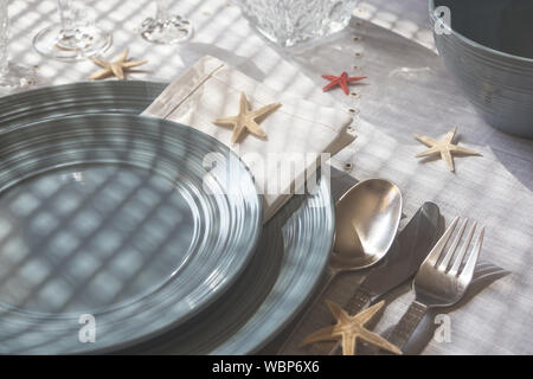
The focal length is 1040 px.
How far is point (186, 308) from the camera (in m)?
0.568
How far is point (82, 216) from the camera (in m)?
0.634
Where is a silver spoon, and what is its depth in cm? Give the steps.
Position in the image: (361, 230)
Opposite edges: (282, 353), (390, 182)
Size in the image = √((390 − 282)² + (353 − 182)²) = 202 px
Actual size ≈ 12.5 cm
Distance = focal length × actual size / size in the image = 1040 × 12.5 / 202 = 64.4 cm
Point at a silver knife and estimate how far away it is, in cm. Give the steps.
Position in the image: (396, 263)
Opposite edges: (320, 353), (438, 210)
Size in the image = √((438 − 320)² + (353 − 210)²) = 185 px
Actual size ≈ 11.2 cm
Distance = focal length × actual size / size in the image = 1040 × 11.2 / 185 = 63.0 cm
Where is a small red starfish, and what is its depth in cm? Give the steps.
Position in the image: (341, 81)
Opposite edges: (322, 89), (365, 78)
Size in the image = √((365 − 322)² + (89 − 78)²) = 44 px
Actual size ≈ 3.4 cm
Distance = focal length × actual size / size in the image = 1040 × 3.4 / 44 = 80.4 cm
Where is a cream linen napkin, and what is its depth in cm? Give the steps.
Position in the image: (280, 127)
Opposite edges: (171, 84), (322, 158)
Size in the image = √((322 − 171)² + (158 − 84)²) = 168 px
Actual size ≈ 11.2 cm
Distance = focal length × actual size / size in the image = 1040 × 11.2 / 168 = 69.3 cm
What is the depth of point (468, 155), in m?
0.728
